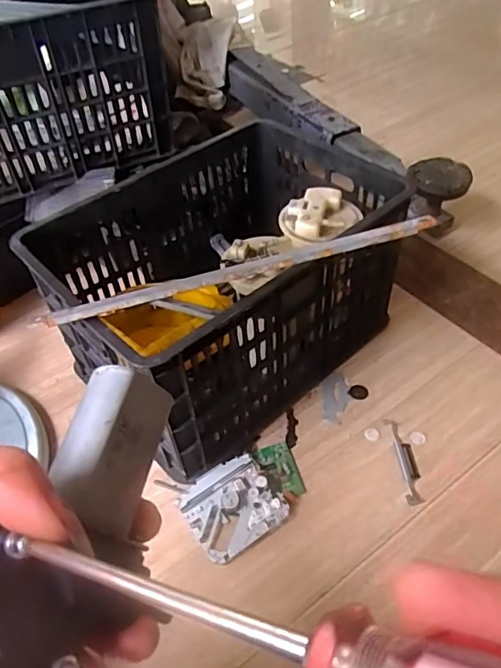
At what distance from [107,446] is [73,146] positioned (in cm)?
85.2

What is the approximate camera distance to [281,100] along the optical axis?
4.453 ft

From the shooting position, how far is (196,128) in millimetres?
1076

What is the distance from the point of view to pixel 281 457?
78.2 centimetres

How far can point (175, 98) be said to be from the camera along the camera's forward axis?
59.32 inches

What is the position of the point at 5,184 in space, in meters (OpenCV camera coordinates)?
(-0.414, -0.252, 0.900)

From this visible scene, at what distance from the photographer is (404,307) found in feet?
3.236

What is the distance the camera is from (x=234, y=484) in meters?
0.742

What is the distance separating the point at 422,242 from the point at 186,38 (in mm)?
1030

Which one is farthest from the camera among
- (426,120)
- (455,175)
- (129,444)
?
(426,120)

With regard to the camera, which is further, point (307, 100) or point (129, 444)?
point (307, 100)

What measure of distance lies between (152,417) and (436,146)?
1340 mm

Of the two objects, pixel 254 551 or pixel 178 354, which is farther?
pixel 254 551

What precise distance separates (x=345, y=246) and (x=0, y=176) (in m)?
0.625

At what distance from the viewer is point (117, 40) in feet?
2.757

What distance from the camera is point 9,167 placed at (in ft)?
2.887

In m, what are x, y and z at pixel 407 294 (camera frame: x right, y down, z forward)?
(0.294, -0.074, 1.000)

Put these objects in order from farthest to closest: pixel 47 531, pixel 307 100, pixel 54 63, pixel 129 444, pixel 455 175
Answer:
pixel 307 100
pixel 455 175
pixel 54 63
pixel 129 444
pixel 47 531

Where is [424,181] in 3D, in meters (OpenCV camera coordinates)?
(0.338, -0.295, 1.031)

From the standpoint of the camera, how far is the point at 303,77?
5.736ft

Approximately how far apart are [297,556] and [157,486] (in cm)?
22.1

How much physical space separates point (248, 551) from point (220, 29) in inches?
58.22

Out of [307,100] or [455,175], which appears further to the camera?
[307,100]
